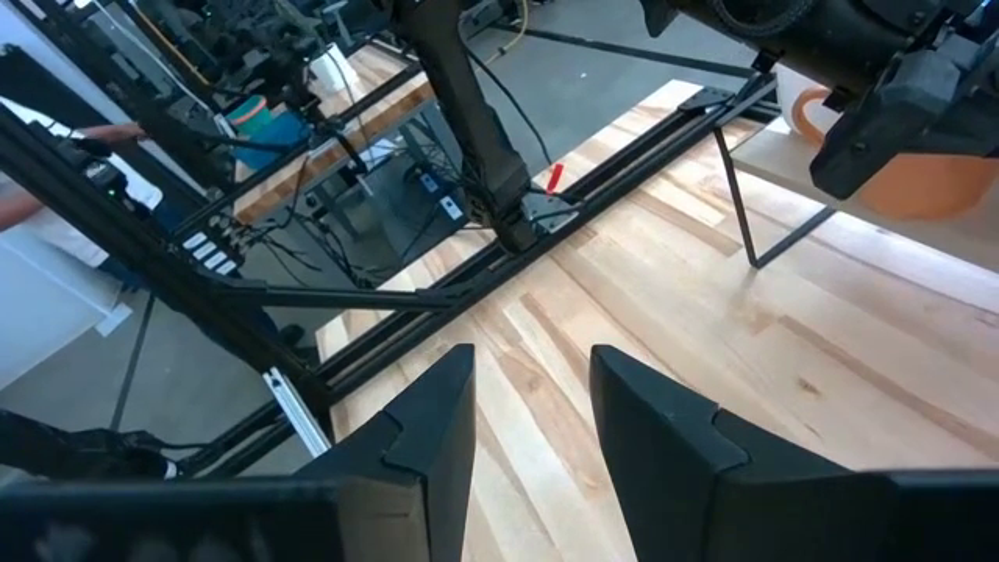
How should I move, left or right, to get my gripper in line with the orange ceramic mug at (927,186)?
right
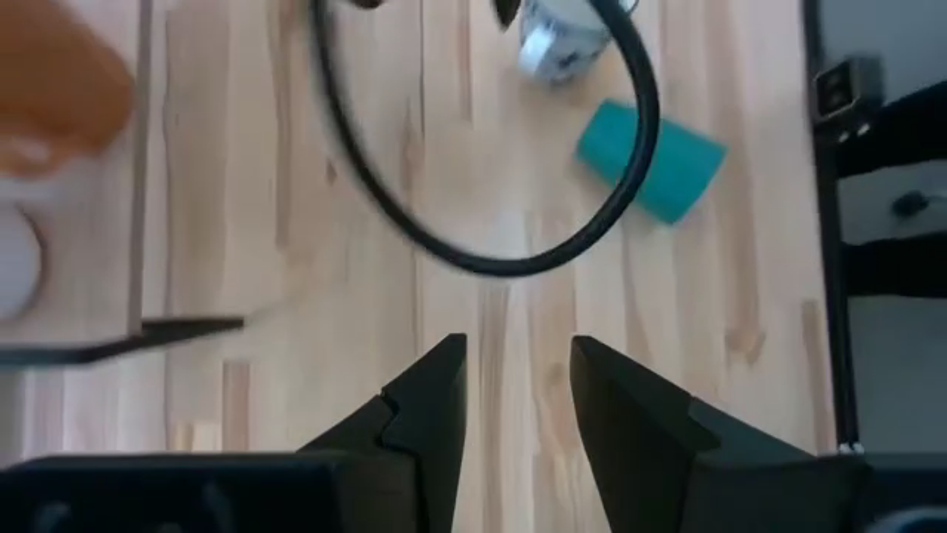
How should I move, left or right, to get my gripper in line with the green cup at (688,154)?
right
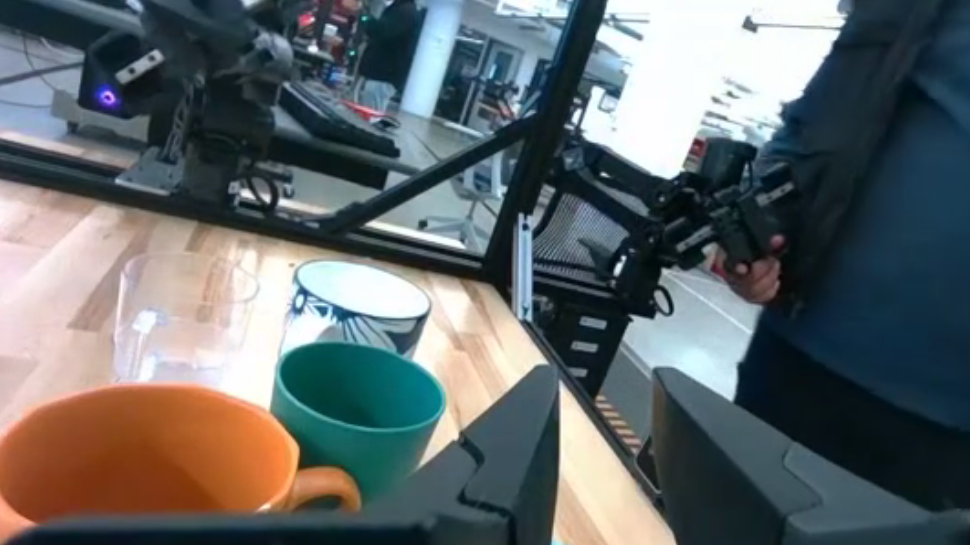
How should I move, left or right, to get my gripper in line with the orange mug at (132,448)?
left
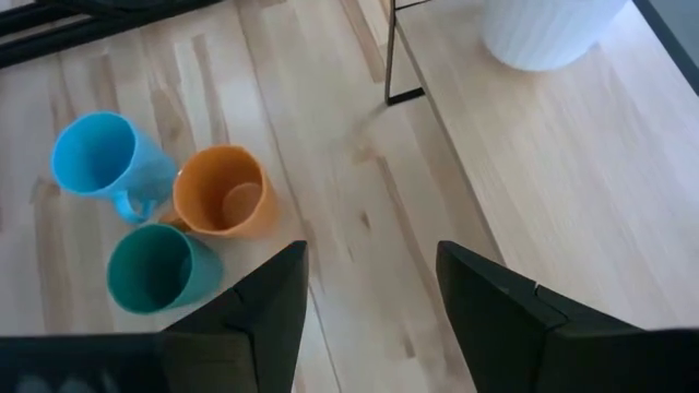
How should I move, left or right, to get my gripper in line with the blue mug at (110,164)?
left
